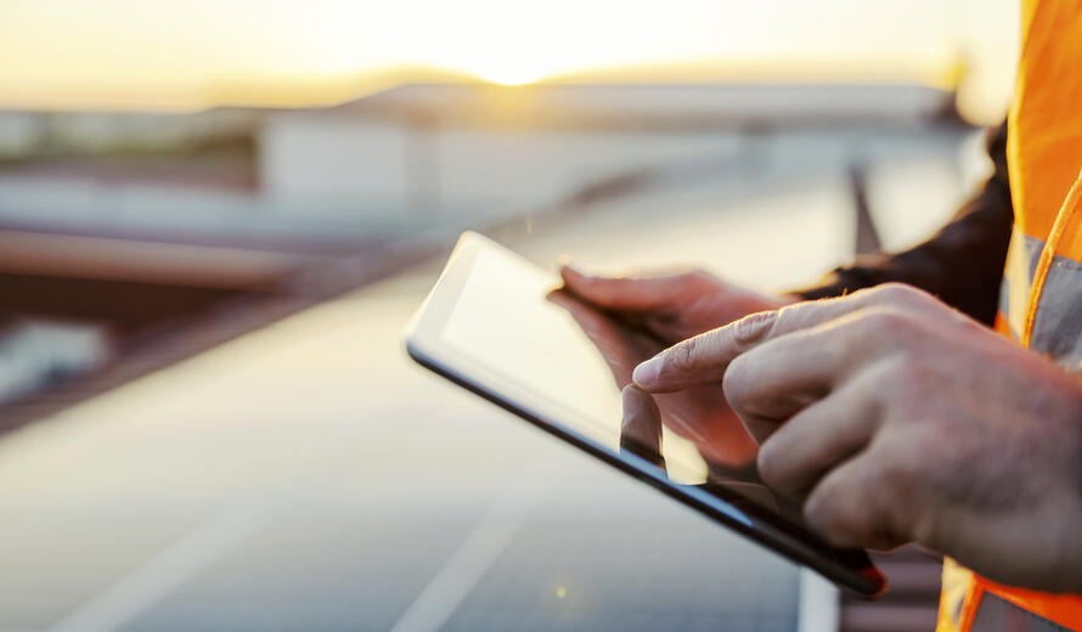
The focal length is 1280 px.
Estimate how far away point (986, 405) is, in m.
0.41
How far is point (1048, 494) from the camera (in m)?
0.40
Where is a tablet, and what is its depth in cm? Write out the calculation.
Position in the image: (585, 400)
Endpoints: (439, 280), (880, 590)
Size in pixels = √((880 - 439)² + (590 - 280)²) = 539 px
True size ≈ 21.5 cm
Distance = focal length × true size / size in pixels = 1280 × 21.5 / 539 = 51.1 cm
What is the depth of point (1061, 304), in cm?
49.7
